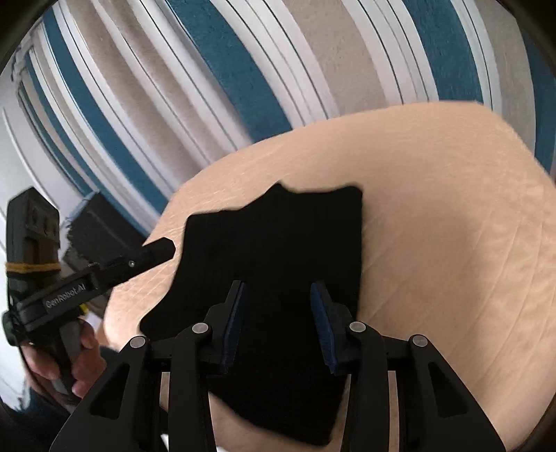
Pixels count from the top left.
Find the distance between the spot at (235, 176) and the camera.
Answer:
The spot at (235, 176) sits about 38.9 cm away.
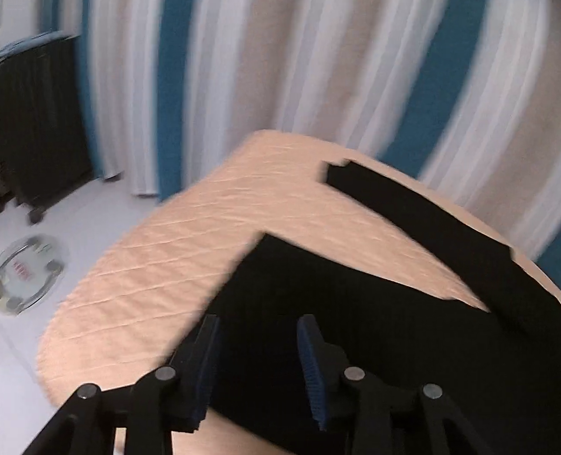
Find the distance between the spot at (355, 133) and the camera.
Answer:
The spot at (355, 133) sits about 53.8 cm away.
